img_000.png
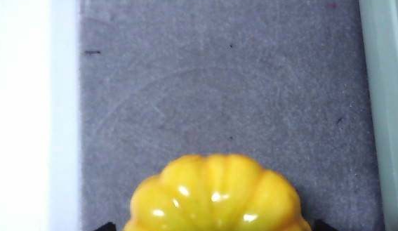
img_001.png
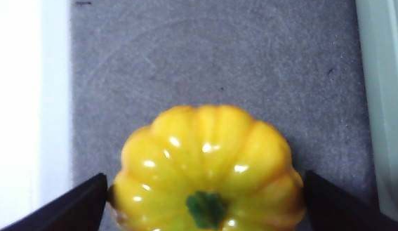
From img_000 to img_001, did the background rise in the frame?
yes
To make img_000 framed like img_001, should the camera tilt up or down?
down
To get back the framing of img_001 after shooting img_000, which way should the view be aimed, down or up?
down
